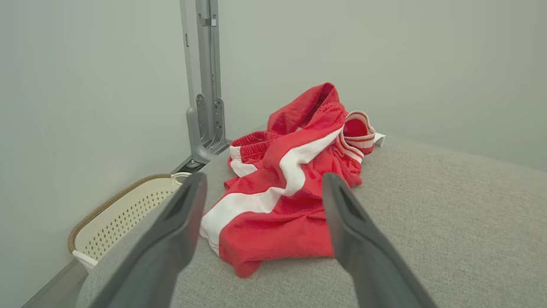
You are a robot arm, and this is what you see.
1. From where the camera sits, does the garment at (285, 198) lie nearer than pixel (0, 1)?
yes
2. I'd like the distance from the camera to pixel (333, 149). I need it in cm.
34.6
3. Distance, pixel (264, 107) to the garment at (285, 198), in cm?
65.4
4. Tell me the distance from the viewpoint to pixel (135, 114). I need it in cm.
64.9
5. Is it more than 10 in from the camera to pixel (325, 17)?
yes
